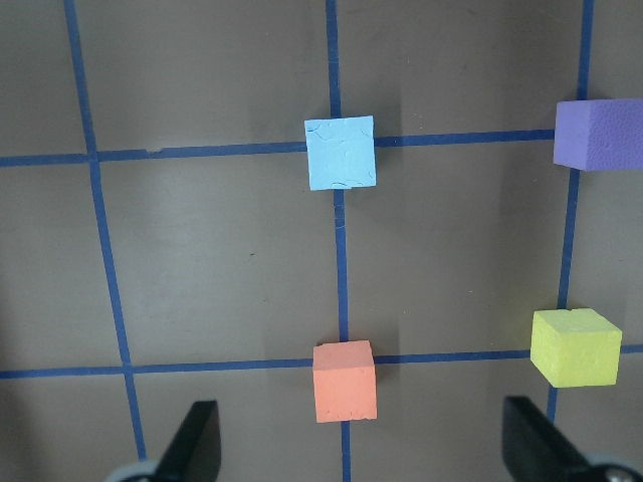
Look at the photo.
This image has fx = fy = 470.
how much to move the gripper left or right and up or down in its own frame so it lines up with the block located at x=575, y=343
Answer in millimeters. Right: 229 millimeters, then down: 73 millimeters
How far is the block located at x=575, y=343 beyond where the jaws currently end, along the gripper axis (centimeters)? 28.2 centimeters
